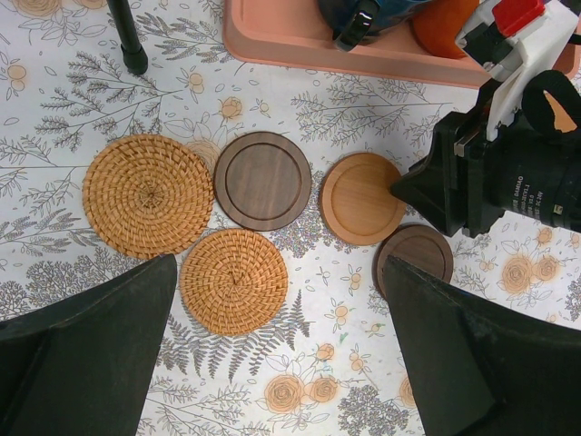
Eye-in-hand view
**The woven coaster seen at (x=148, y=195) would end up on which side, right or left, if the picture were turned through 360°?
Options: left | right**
left

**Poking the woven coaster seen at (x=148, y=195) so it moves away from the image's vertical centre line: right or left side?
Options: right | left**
right

